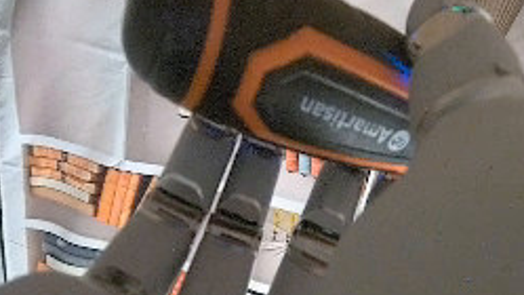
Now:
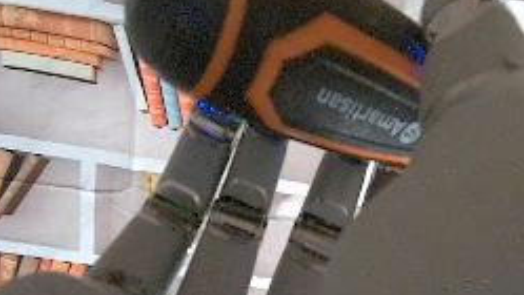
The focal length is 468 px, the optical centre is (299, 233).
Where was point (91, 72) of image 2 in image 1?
hidden
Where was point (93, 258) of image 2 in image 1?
hidden
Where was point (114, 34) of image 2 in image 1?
hidden
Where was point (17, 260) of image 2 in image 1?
hidden
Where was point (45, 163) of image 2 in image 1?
hidden
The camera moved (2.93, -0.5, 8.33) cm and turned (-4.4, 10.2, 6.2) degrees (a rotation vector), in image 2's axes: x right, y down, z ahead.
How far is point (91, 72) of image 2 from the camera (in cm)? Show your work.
Same point in image 1: hidden, so can't triangulate
Depth by eye ≈ 53.2 cm
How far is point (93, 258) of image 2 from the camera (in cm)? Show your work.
Same point in image 1: hidden, so can't triangulate
Depth by eye ≈ 64.0 cm
